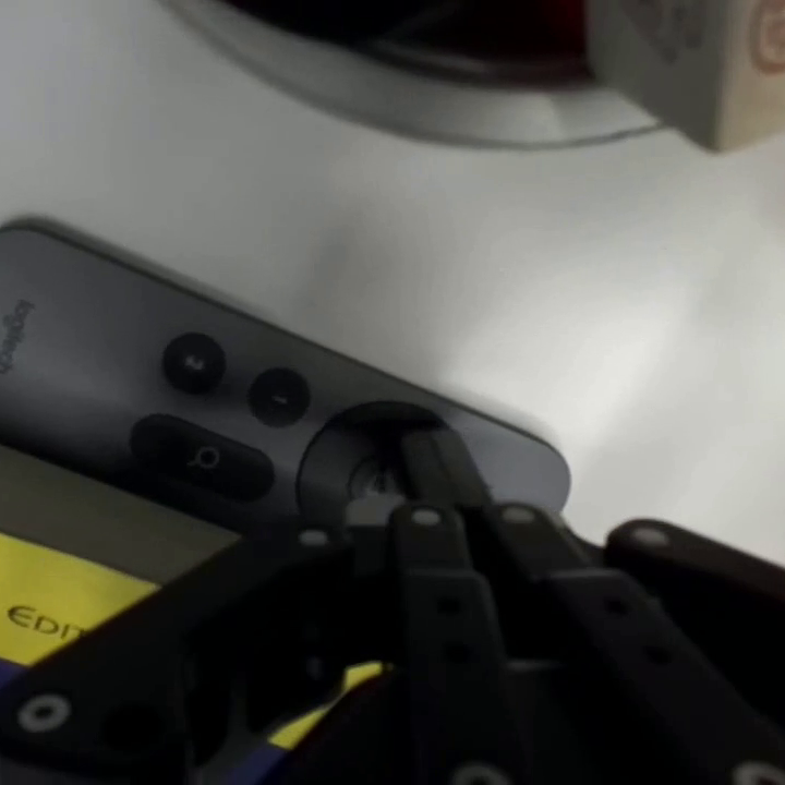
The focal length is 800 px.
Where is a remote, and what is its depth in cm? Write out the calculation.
Position in the image: (75, 338)
Edge pixels: (209, 519), (288, 331)
Span in pixels = sqrt((288 - 209)^2 + (519 - 331)^2) = 204 px
Real span: about 4.6 cm
Distance = focal length * real span / span in pixels = 800 * 4.6 / 204 = 18.0 cm
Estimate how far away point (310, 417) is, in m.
0.17
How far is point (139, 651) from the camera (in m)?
0.10
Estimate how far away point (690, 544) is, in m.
0.12
